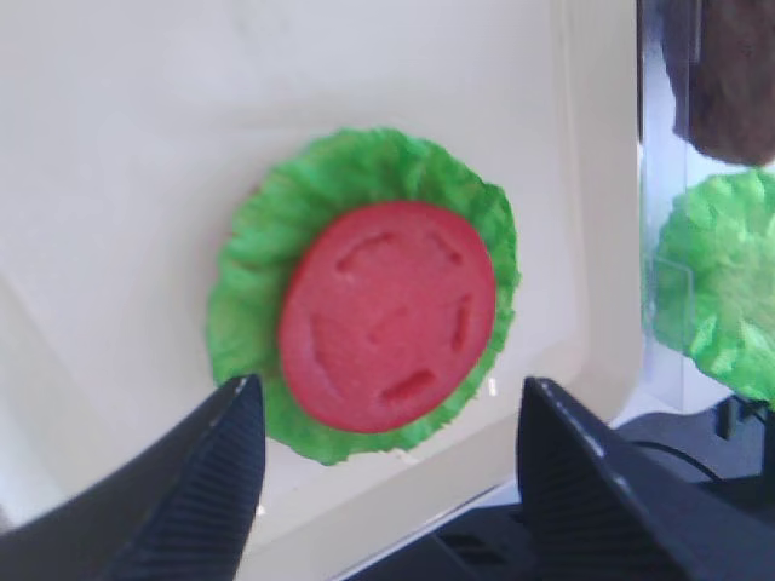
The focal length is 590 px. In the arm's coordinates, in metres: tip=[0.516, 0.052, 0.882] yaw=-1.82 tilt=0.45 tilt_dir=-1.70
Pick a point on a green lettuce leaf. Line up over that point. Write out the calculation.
Green lettuce leaf: at (348, 170)
Where the gripper would land: (291, 290)
Offset right in the picture ~ 0.021 m
Offset up in the picture ~ 0.034 m
Picture right, in the arm's axes = (cos(yaw), sin(yaw)) = (cos(-1.82), sin(-1.82)) = (-0.247, -0.969)
Picture up, in the arm's axes = (-sin(yaw), cos(yaw)) = (0.969, -0.247)
Move = offset right * picture right + offset up * picture up = 0.021 * (-0.247, -0.969) + 0.034 * (0.969, -0.247) = (0.028, -0.029) m
Goal = tip + move = (0.516, 0.052) + (0.028, -0.029) = (0.544, 0.023) m
Distance to move = sqrt(0.028**2 + (-0.029)**2) = 0.040 m
Lined up to begin with (within 0.02 m)? 0.040 >= 0.02, so no
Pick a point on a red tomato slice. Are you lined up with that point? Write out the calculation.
Red tomato slice: at (389, 309)
Where the gripper would land: (291, 290)
Offset right in the picture ~ 0.030 m
Offset up in the picture ~ -0.010 m
Picture right, in the arm's axes = (cos(yaw), sin(yaw)) = (cos(-1.82), sin(-1.82)) = (-0.247, -0.969)
Picture up, in the arm's axes = (-sin(yaw), cos(yaw)) = (0.969, -0.247)
Move = offset right * picture right + offset up * picture up = 0.030 * (-0.247, -0.969) + (-0.010) * (0.969, -0.247) = (-0.017, -0.027) m
Goal = tip + move = (0.516, 0.052) + (-0.017, -0.027) = (0.499, 0.025) m
Distance to move = sqrt((-0.017)**2 + (-0.027)**2) = 0.032 m
Lined up (within 0.02 m)? 0.032 >= 0.02, so no
